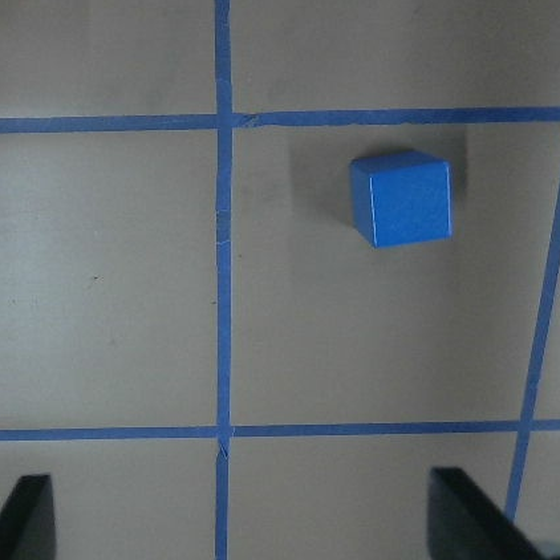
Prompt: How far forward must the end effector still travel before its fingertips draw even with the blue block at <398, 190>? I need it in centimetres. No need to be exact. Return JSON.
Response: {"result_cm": 23}

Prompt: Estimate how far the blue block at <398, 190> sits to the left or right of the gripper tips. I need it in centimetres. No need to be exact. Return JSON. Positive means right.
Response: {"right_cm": 11}

